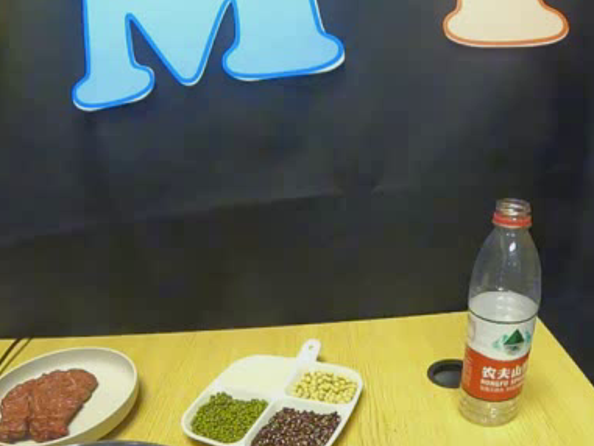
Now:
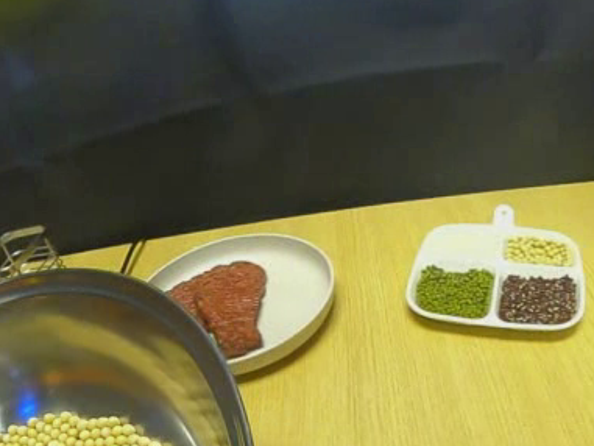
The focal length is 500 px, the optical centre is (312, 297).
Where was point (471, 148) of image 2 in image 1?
[306, 278]
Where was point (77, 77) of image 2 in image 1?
out of view
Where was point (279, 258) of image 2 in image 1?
[108, 369]
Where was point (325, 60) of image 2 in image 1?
[173, 192]
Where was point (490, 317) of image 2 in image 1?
[242, 444]
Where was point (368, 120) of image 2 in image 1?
[210, 249]
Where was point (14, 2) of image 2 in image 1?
out of view
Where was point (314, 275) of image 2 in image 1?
[126, 388]
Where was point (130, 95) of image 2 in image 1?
[19, 211]
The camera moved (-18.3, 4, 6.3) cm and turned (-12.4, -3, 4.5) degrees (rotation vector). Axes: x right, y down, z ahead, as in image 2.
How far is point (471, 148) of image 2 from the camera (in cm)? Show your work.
In image 1: (306, 278)
Lens distortion: too large to triangulate
Depth ≈ 59.0 cm
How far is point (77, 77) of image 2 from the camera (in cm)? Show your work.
In image 1: out of view, so can't triangulate
Depth ≈ 52.9 cm
